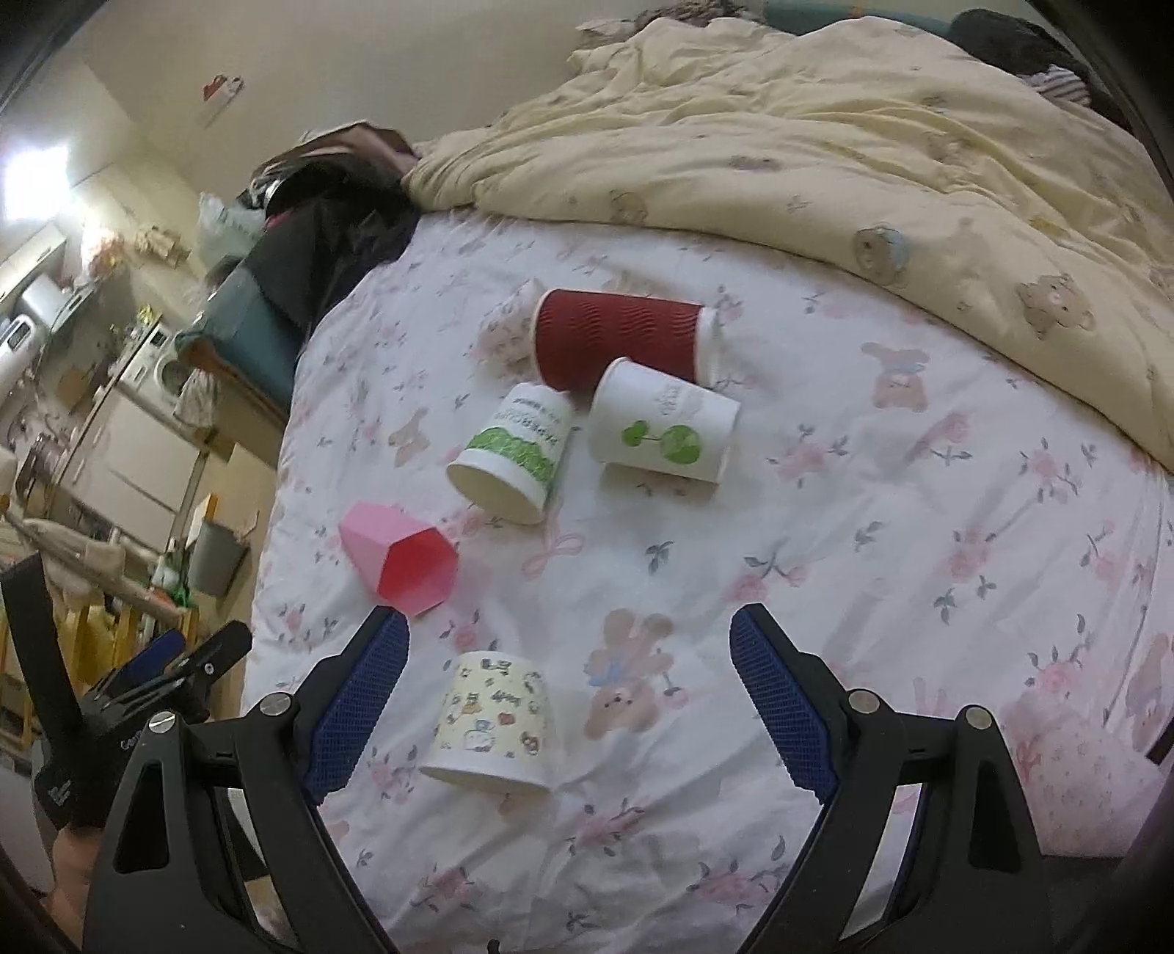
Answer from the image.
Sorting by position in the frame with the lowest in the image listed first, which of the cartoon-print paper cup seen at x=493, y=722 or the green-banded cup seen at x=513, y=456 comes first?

the cartoon-print paper cup

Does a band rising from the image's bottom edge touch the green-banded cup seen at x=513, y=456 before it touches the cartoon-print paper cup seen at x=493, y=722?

no

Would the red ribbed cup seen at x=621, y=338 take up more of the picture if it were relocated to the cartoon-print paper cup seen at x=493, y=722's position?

yes

